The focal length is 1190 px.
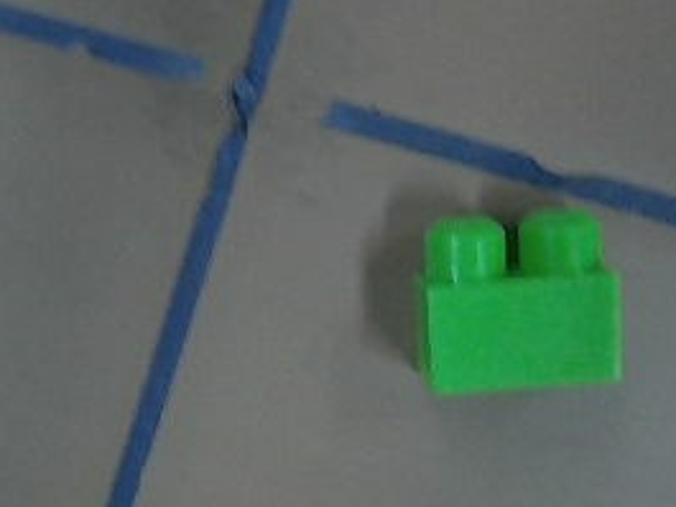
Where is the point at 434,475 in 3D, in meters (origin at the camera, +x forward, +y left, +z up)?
(0.449, -0.036, -0.083)

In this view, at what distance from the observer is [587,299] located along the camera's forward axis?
41.1cm

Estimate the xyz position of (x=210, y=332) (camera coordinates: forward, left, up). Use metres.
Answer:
(0.435, 0.047, -0.029)

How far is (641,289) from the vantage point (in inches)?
17.54

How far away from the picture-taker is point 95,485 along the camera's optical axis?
0.439 metres

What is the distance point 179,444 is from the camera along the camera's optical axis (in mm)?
439

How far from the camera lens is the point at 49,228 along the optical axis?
42.4 centimetres

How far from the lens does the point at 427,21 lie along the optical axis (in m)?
0.426

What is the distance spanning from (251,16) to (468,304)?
4.90 inches

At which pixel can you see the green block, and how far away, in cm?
(519, 307), 40.9 cm

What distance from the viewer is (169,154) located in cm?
42.4

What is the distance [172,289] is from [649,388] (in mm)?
177

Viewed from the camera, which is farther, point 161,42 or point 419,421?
point 419,421

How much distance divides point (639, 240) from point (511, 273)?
55 millimetres

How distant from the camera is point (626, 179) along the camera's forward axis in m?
0.440

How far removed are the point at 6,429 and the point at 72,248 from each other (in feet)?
0.244
